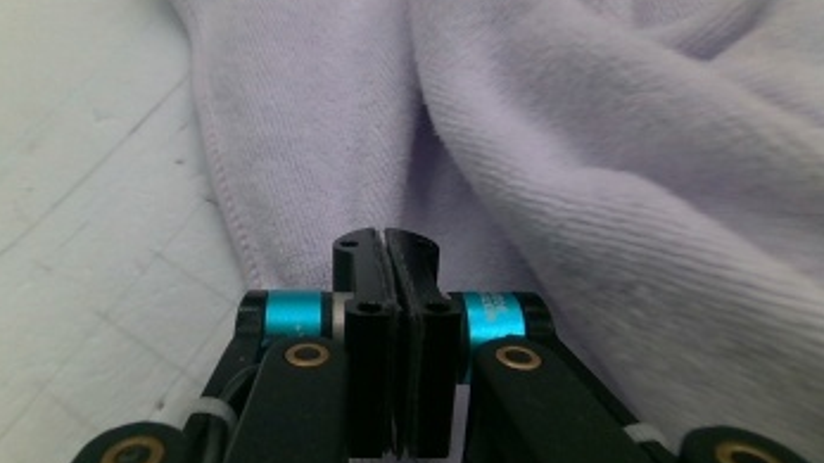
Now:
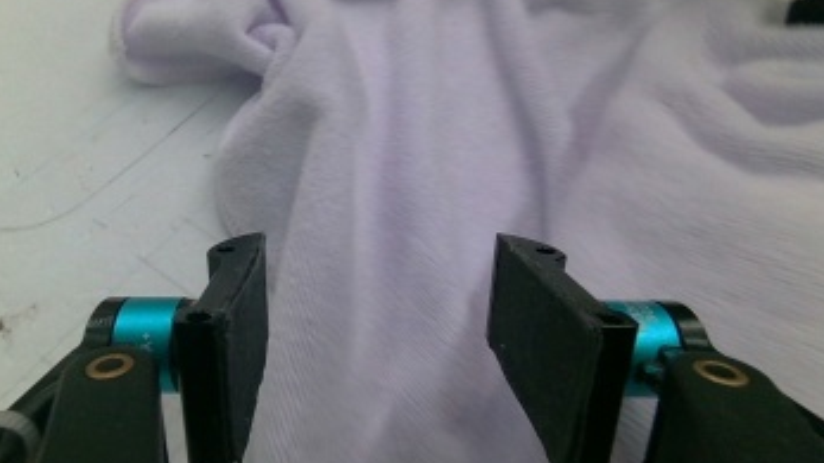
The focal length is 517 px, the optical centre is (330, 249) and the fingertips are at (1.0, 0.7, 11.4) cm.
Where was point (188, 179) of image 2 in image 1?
[157, 196]
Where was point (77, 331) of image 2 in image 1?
[18, 423]
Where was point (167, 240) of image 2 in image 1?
[133, 285]
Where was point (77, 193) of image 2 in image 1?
[11, 225]
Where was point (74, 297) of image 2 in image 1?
[13, 376]
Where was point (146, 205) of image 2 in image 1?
[102, 236]
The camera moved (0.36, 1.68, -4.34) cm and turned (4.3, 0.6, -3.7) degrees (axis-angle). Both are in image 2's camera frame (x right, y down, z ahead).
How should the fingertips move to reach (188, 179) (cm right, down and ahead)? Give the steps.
Same point in image 1: (157, 196)
Lens distortion: small
Without the rotation = (157, 196) rotated by (-4.3, -0.6, 3.7) degrees = (154, 224)
Disparity in y = 224 - 179 = 45 px
Pixels from centre = 224 - 249 = -25 px
Depth = (focal length * move down - pixels from centre * move ahead) / disparity = (517 * 1.68 - (-25) * (-4.34)) / 45 = (868.56 - 108.5) / 45 = 760.06 / 45 = 16.9 cm
Right of the camera = (x - centre x) * depth / focal length = (188 - 330) * 16.9 / 517 = -4.6 cm
Down from the camera = (y - centre y) * depth / focal length = (179 - 249) * 16.9 / 517 = -2.3 cm
From the fingertips = (right, down, depth) - fingertips = (-4.6, -2.3, 16.9) - (1.0, 0.7, 11.4) = (-5.6, -3.0, 5.5) cm
Between the fingers? no
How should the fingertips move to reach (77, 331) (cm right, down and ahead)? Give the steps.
Same point in image 1: (18, 423)
Lens distortion: small
Without the rotation = (18, 423) rotated by (-4.3, -0.6, 3.7) degrees = (-10, 447)
Disparity in y = 447 - 331 = 116 px
Pixels from centre = 447 - 249 = 198 px
Depth = (focal length * move down - pixels from centre * move ahead) / disparity = (517 * 1.68 - 198 * (-4.34)) / 116 = (868.56 - (-859.32)) / 116 = 1727.88 / 116 = 14.9 cm
Right of the camera = (x - centre x) * depth / focal length = (77 - 330) * 14.9 / 517 = -7.3 cm
Down from the camera = (y - centre y) * depth / focal length = (331 - 249) * 14.9 / 517 = 2.4 cm
From the fingertips = (right, down, depth) - fingertips = (-7.3, 2.4, 14.9) - (1.0, 0.7, 11.4) = (-8.3, 1.7, 3.5) cm
Between the fingers? no
